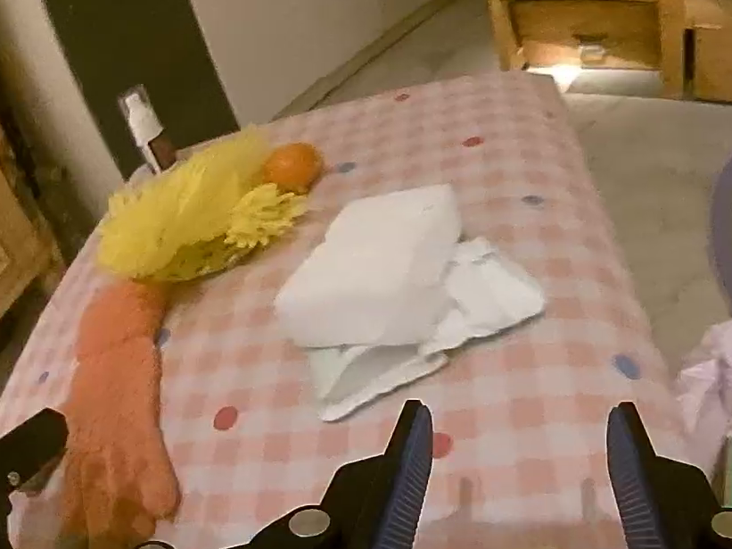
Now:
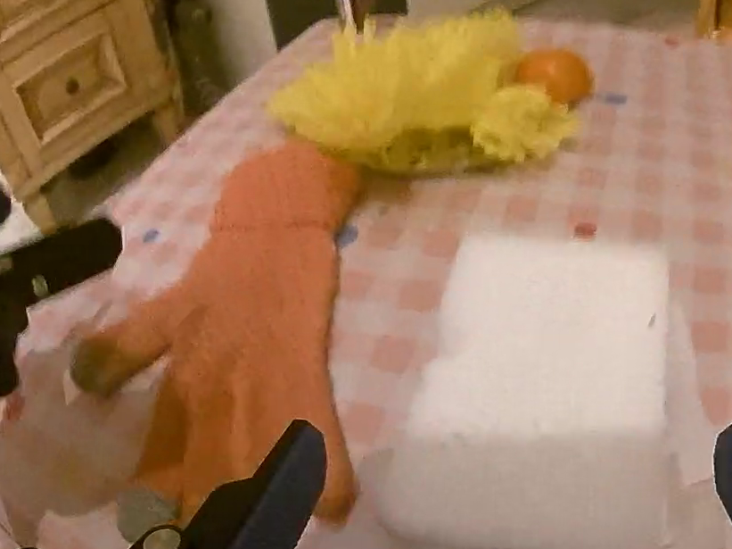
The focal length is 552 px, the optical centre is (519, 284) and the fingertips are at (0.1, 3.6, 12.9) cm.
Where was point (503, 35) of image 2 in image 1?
[244, 149]
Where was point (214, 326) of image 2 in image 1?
[88, 423]
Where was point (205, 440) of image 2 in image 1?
[94, 497]
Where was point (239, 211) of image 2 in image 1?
[91, 341]
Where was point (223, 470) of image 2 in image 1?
[106, 510]
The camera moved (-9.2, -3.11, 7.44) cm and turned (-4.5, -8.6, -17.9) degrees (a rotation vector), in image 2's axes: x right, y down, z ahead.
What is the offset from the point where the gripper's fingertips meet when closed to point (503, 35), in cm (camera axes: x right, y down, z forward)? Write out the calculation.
Match in image 1: (244, 149)
Lens distortion: too large to triangulate
Estimated depth ≈ 26.9 cm
Right of the camera ≈ -0.8 cm
Down from the camera ≈ -13.1 cm
Offset = (right, down, depth) - fingertips = (-0.8, -13.1, 26.9) - (0.1, 3.6, 12.9) = (-0.9, -16.7, 14.0) cm
If I closed now, would that point be between the fingertips? no
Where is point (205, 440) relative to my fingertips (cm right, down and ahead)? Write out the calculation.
Match in image 1: (94, 497)
Lens distortion: significant, but it mostly cancels in the depth
Without the rotation = (94, 497) rotated by (4.5, 8.6, 17.9) degrees = (186, 319)
Shift in y = 319 - 440 = -121 px
Pixels from centre = 319 - 284 = 35 px
Depth = (focal length × move down - pixels from centre × move ahead) / shift = (552 × (-3.11) - 35 × 7.44) / (-121) = (-1716.72 - 260.4) / (-121) = -1977.12 / (-121) = 16.3 cm
Right of the camera ≈ -10.8 cm
Down from the camera ≈ 5.4 cm
Offset = (right, down, depth) - fingertips = (-10.8, 5.4, 16.3) - (0.1, 3.6, 12.9) = (-10.9, 1.8, 3.4) cm
If I closed now, would that point be between the fingertips? no
